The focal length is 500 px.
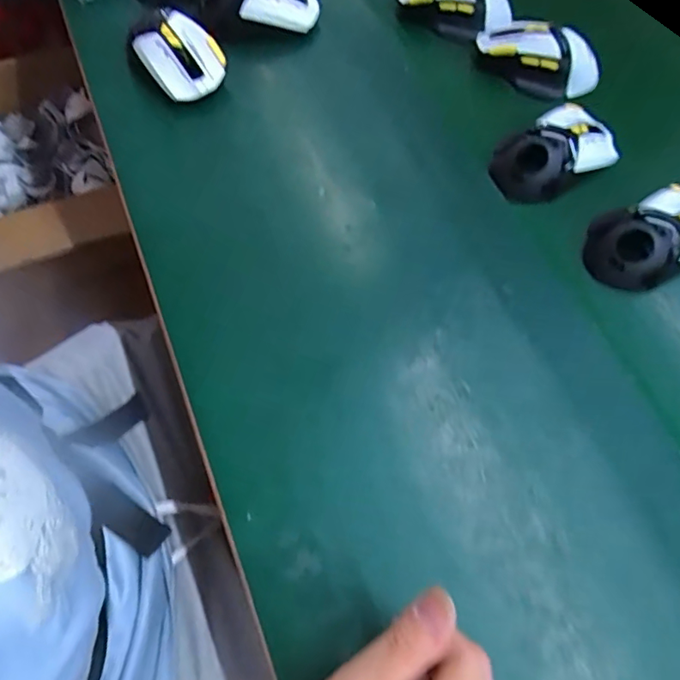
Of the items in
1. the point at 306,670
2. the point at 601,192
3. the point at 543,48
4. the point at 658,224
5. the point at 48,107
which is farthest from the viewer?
the point at 48,107

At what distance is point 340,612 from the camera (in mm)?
302

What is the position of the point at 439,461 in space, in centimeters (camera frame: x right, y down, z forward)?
(6.7, 8.2, 34.1)

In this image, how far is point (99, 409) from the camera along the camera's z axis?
438 millimetres

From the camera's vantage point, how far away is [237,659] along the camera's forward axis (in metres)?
0.38

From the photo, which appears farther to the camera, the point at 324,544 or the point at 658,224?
the point at 658,224

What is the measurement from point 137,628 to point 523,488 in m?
0.27

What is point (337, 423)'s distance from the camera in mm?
355

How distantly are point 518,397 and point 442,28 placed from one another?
41.2cm

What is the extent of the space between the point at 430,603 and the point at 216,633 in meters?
0.22

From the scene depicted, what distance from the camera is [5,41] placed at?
102.2 centimetres

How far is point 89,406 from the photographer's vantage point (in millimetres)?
438

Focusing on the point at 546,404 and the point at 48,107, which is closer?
the point at 546,404

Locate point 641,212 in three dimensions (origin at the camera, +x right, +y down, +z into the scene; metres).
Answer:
(0.239, -0.101, 0.398)

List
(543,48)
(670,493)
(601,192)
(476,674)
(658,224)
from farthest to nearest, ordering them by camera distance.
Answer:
(543,48) → (601,192) → (658,224) → (670,493) → (476,674)

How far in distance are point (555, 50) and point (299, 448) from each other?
0.44 meters

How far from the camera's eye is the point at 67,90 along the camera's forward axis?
3.319 ft

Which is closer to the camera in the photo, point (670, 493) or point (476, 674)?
point (476, 674)

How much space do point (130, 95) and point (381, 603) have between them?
479 millimetres

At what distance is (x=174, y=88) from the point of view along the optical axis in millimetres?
457

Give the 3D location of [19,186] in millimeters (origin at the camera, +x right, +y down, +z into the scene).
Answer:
(-614, -293, 962)

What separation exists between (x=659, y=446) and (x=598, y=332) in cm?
9.1

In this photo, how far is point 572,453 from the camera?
1.128ft
